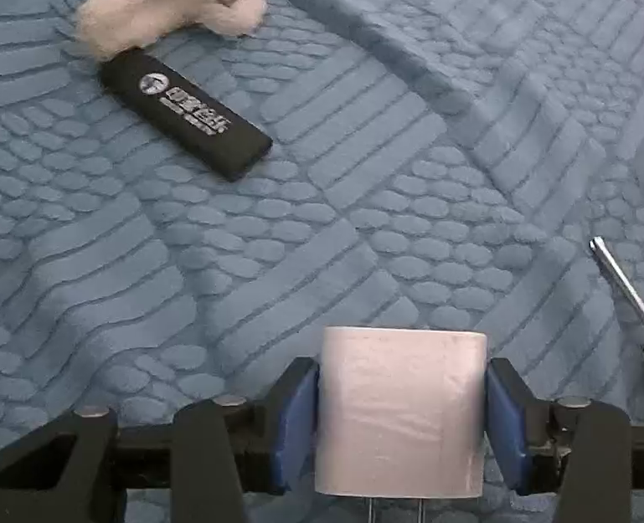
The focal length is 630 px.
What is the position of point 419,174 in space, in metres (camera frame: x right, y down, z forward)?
(0.037, -0.033, 0.237)

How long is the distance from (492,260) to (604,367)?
0.182ft

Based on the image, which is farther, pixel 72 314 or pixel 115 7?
pixel 115 7

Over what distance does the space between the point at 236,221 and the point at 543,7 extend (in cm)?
20.7

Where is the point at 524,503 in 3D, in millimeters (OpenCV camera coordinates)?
(58, 73, 170)

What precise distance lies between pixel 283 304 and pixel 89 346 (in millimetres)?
65

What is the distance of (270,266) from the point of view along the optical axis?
0.696 feet

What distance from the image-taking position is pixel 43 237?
20.9 cm

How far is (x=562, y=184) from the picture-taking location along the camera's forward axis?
0.775 ft

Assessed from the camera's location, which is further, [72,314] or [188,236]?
[188,236]

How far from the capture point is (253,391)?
0.19 metres

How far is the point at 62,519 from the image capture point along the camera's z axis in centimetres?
6.7

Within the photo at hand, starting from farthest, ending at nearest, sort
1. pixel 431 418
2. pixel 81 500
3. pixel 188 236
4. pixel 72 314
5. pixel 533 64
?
pixel 533 64, pixel 188 236, pixel 72 314, pixel 431 418, pixel 81 500

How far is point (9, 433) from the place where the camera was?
174 mm

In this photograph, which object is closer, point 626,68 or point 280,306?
point 280,306

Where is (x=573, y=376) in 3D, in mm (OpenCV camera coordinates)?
(82, 39, 193)

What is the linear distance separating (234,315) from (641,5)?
0.30m

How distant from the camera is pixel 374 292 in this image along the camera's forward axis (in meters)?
0.21

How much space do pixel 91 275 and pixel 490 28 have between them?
0.707ft

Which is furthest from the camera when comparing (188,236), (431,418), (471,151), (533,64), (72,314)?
(533,64)

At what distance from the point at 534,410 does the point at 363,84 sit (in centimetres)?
18.3

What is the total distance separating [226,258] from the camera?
0.21 meters

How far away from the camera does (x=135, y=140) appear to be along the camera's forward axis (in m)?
0.24
